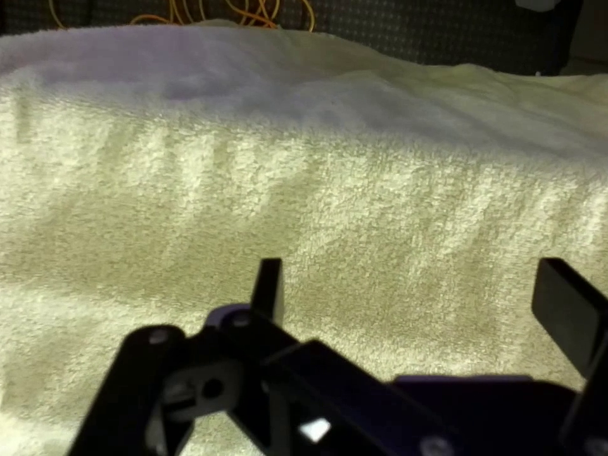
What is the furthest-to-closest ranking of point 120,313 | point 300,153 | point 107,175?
1. point 120,313
2. point 107,175
3. point 300,153

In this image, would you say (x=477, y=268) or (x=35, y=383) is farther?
(x=35, y=383)

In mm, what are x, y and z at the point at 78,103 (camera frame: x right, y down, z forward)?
(-119, -66, 252)

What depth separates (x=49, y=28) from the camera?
3.974ft

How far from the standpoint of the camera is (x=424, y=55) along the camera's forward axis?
1.15 metres

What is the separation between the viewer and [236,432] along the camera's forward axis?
31.5 centimetres

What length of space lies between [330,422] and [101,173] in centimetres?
23.1

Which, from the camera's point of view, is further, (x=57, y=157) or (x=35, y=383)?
(x=35, y=383)

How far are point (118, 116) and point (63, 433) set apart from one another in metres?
0.24

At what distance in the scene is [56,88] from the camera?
25.4cm

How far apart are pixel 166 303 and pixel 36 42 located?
17.3cm

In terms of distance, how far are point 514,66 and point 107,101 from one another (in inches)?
44.91

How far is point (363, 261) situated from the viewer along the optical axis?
260 millimetres

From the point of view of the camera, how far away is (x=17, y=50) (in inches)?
10.58

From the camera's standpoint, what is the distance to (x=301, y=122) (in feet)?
0.79

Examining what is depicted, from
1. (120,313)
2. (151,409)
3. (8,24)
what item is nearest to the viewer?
(151,409)

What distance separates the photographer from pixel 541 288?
0.502 feet

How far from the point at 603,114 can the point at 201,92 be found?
334 mm

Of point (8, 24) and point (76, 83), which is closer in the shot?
point (76, 83)

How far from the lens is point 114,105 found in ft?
0.82

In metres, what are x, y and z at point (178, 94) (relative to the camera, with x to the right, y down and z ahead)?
(-0.070, -0.074, 0.261)

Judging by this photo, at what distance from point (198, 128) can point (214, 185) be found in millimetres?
31

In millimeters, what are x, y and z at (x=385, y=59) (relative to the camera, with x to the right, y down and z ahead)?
(110, -228, 625)
